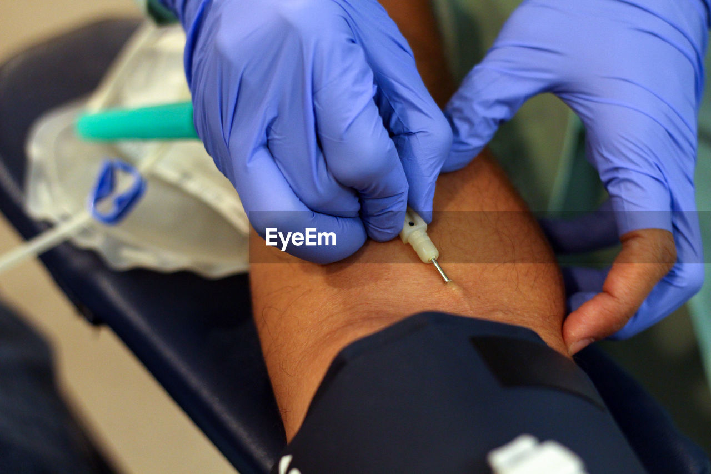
Find the depth of the blue plastic clip at (x=110, y=189).
[A] 0.312 m
[B] 0.192 m

[A]

